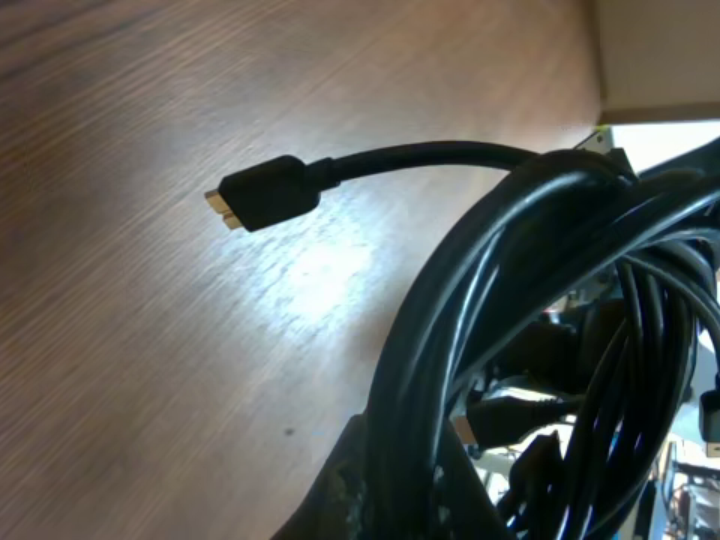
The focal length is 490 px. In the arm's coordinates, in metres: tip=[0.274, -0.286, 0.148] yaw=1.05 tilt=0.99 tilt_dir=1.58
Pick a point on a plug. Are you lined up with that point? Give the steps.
Plug: at (263, 195)
Spot straight below the gripper: (82, 345)
Error right in the picture ≈ 0.013 m
Error up in the picture ≈ 0.054 m
Picture right, in the arm's axes = (cos(yaw), sin(yaw)) = (cos(1.05), sin(1.05)) = (0.498, 0.867)
Picture up, in the arm's axes = (-sin(yaw), cos(yaw)) = (-0.867, 0.498)
Move = error right · picture right + error up · picture up = 0.013 · (0.498, 0.867) + 0.054 · (-0.867, 0.498) = (-0.040, 0.038) m
Target = tip + move = (0.274, -0.286) + (-0.040, 0.038) = (0.234, -0.248) m
Distance to move = √((-0.040)² + 0.038²) = 0.055 m
Lined up (within 0.02 m)? 0.055 ≥ 0.02, so no
